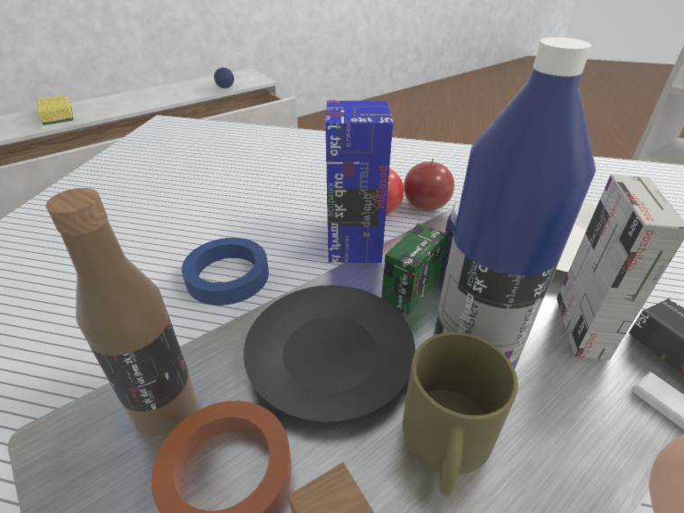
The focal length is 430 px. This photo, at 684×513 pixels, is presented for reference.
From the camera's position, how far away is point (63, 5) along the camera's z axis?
6.209 ft

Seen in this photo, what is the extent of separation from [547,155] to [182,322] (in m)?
0.41

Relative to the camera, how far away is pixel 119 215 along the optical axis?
67.6cm

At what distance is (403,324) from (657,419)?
0.831 ft

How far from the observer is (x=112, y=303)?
0.30 m

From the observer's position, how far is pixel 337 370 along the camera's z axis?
447mm

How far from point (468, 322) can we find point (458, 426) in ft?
0.31

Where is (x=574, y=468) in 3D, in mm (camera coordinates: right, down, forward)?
(200, 183, 373)

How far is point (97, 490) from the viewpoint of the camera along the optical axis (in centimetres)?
35.9

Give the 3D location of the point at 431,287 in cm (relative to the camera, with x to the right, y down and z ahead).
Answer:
(11.3, 3.9, 54.7)

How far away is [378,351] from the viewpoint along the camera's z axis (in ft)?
1.52

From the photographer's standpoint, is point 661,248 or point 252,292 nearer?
point 661,248

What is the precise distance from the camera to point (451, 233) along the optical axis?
513 millimetres

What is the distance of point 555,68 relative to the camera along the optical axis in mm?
268

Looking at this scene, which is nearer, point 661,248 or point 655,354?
point 661,248

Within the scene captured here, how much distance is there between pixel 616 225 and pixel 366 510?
0.33m

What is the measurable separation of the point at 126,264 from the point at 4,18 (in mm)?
2179

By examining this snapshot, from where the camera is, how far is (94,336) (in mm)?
311

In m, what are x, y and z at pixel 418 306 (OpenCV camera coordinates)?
(0.092, 0.061, 0.523)

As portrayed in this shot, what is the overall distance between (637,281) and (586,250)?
0.07 m
